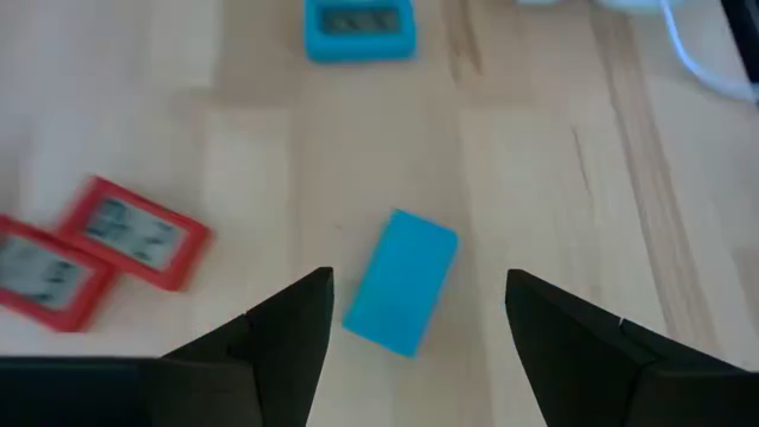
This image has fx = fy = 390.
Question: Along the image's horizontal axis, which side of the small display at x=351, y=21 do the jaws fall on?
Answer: Right.

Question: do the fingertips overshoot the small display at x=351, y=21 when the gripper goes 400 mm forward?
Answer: Yep.

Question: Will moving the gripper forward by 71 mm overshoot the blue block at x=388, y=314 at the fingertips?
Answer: Yep.

